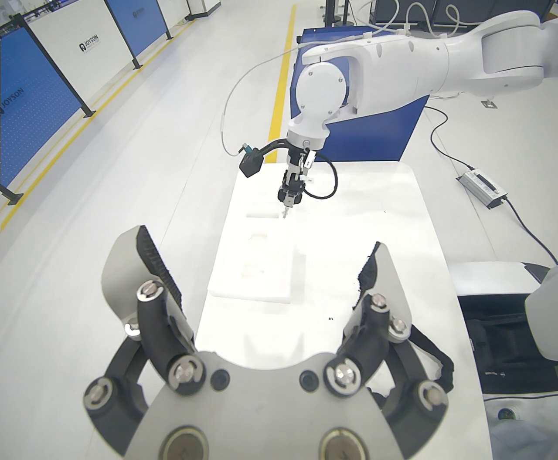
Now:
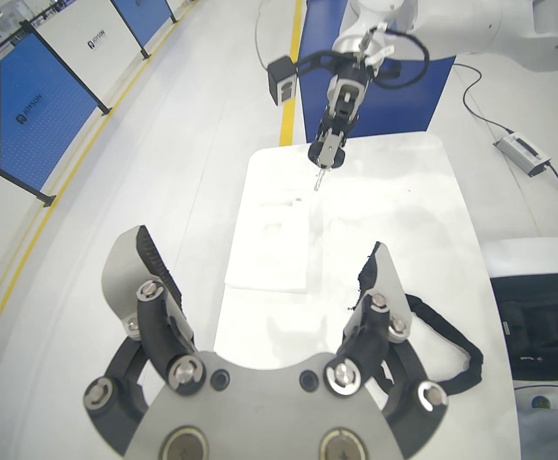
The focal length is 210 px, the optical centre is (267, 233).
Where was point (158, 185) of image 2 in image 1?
[138, 192]
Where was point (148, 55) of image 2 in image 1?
[139, 66]
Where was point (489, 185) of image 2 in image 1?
[452, 215]
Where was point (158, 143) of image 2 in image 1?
[141, 150]
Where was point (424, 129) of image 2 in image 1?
[397, 159]
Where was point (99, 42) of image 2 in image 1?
[91, 46]
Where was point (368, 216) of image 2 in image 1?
[348, 232]
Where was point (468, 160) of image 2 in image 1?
[434, 192]
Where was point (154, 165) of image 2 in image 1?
[135, 172]
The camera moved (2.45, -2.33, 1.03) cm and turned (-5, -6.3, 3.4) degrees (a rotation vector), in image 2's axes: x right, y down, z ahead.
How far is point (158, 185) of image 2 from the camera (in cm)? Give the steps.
Same point in image 1: (138, 192)
Lens distortion: small
Without the rotation = (138, 192) rotated by (5, 6.3, -3.4) degrees = (163, 182)
Disparity in x = 163 - 158 = 5 px, too small to triangulate
Depth by eye: about 175.7 cm
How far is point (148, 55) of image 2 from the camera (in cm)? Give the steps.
Same point in image 1: (139, 66)
Lens distortion: too large to triangulate
Depth by eye: about 333.8 cm
